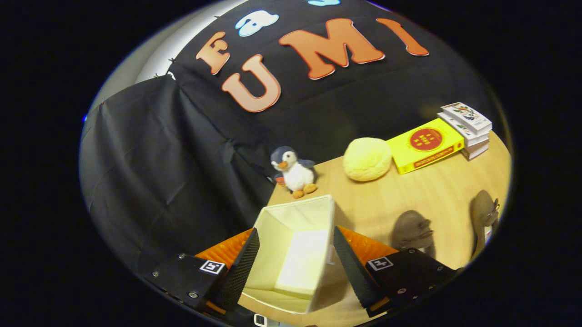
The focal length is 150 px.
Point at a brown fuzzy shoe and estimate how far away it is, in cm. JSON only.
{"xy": [411, 233], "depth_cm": 22.3}
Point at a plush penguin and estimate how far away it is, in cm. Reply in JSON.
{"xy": [296, 168], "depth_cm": 55.7}
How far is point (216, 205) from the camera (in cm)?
81.2
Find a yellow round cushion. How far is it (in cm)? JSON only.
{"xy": [368, 153], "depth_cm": 40.8}
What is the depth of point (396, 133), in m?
0.579
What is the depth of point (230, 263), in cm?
7.5
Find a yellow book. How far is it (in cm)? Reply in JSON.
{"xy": [423, 153], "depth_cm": 33.6}
